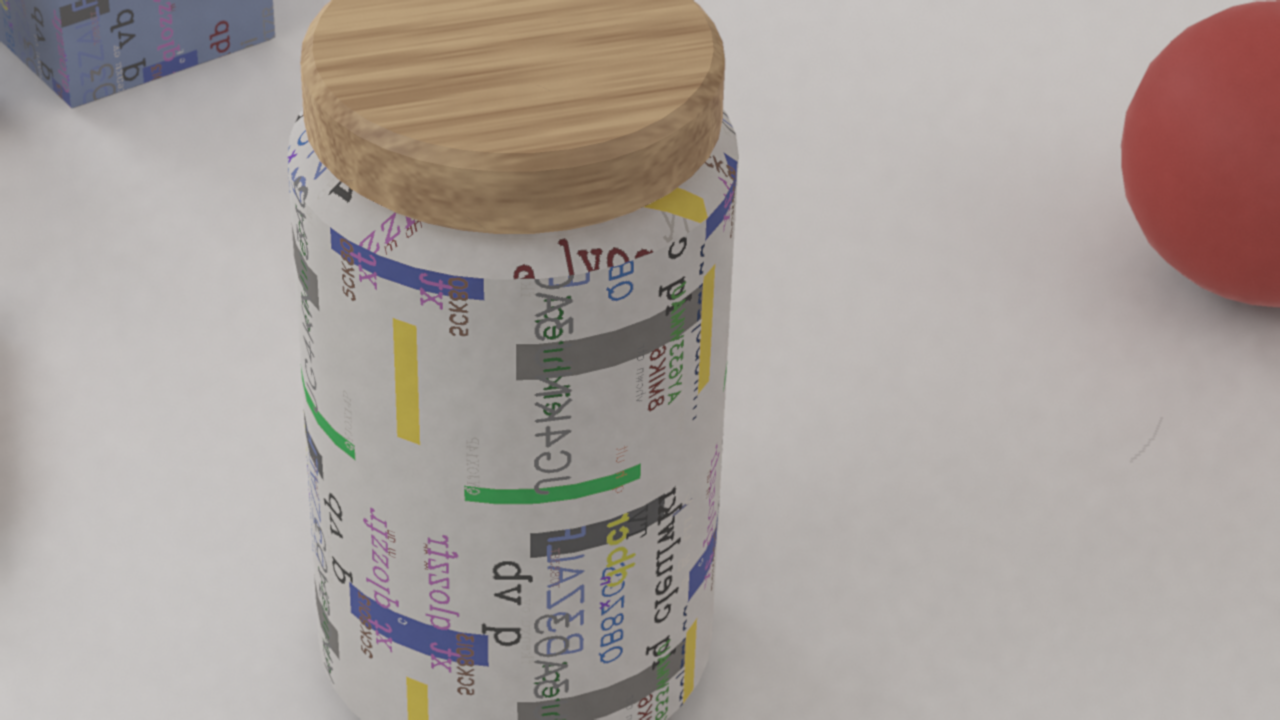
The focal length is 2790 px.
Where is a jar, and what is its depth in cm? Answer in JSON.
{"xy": [513, 351], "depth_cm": 43.7}
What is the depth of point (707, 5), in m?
0.715
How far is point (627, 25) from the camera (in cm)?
45.0
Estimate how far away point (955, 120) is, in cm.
67.6
